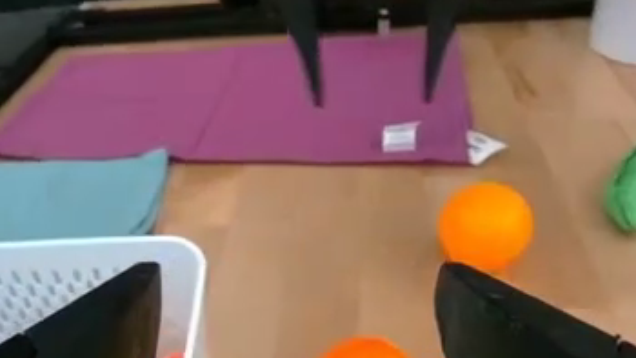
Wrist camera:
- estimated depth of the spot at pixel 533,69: 60.2 cm
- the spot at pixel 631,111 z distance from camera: 52.7 cm
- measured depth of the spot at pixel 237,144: 51.6 cm
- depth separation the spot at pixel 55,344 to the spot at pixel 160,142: 45.4 cm
